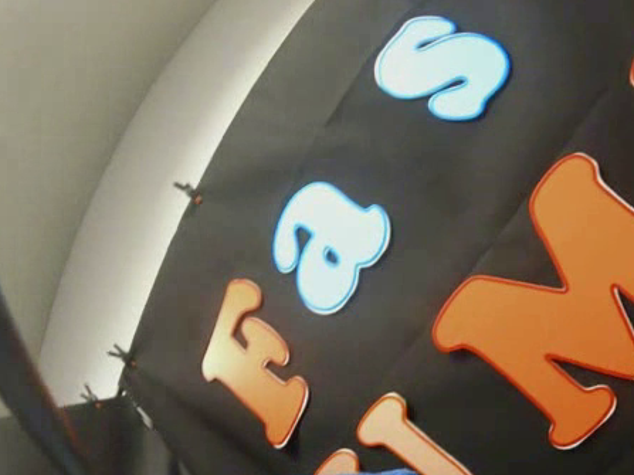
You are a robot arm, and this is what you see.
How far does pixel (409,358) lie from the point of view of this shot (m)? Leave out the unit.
0.687

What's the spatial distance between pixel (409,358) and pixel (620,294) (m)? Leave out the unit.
0.347

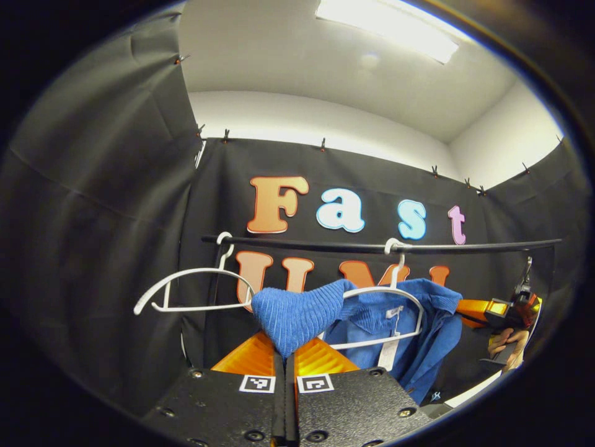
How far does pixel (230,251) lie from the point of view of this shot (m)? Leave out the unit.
0.418

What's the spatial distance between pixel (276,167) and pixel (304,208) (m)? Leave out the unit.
0.285

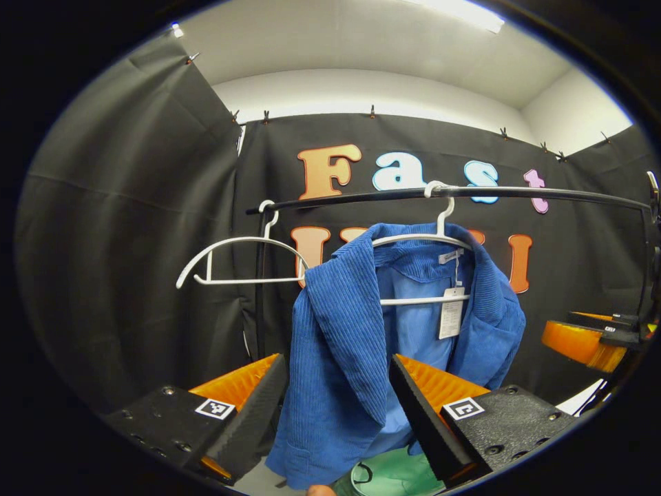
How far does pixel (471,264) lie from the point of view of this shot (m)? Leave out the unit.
0.288

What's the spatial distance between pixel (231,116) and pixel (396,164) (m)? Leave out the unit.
0.823

